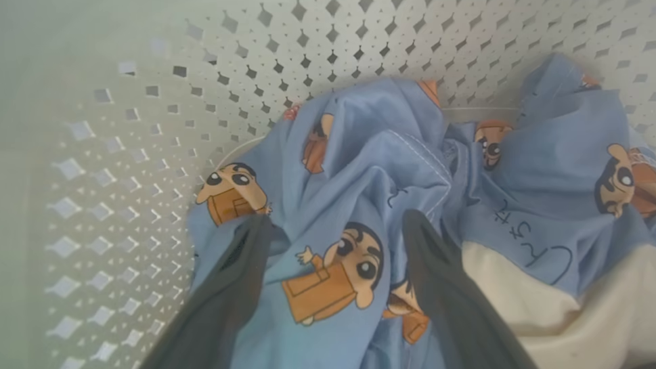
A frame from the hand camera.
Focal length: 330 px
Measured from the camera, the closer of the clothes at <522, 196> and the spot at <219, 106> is the clothes at <522, 196>.
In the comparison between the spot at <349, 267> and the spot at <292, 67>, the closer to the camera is the spot at <349, 267>.
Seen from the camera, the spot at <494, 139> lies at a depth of 13.7 cm.
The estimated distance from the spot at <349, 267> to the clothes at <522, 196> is 7.7 cm.
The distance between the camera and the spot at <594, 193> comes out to 11.9 cm.
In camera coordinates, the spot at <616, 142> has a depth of 12.0 cm.
